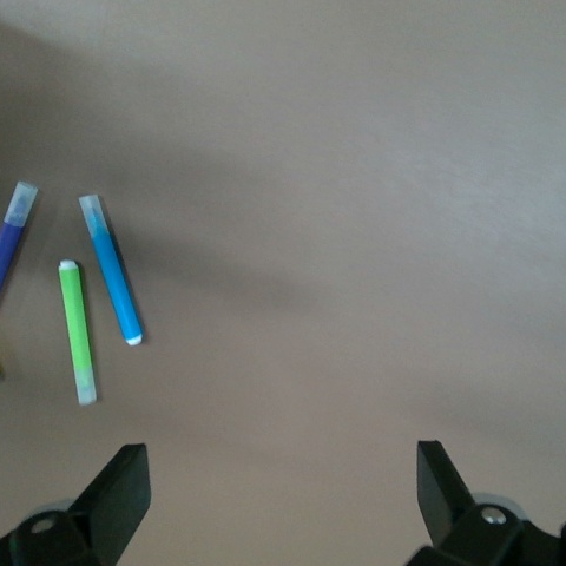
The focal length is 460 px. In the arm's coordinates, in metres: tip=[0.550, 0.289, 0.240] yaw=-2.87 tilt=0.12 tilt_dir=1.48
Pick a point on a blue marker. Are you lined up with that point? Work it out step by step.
Blue marker: pixel (117, 288)
Where the gripper would land: (308, 292)
Offset right in the image: about -0.163 m
Offset up in the image: about 0.007 m
Image right, in the arm's axes = (cos(yaw), sin(yaw)) = (cos(-2.87), sin(-2.87)) = (-0.963, -0.268)
Image up, in the arm's axes = (-sin(yaw), cos(yaw)) = (0.268, -0.963)
Move = offset right * image right + offset up * image up = -0.163 * (-0.963, -0.268) + 0.007 * (0.268, -0.963) = (0.159, 0.037) m
New position = tip + move = (0.550, 0.289) + (0.159, 0.037) = (0.709, 0.326) m
Length of the move = sqrt(0.159^2 + 0.037^2) = 0.163 m
Lined up (within 0.02 m)? 0.163 >= 0.02, so no
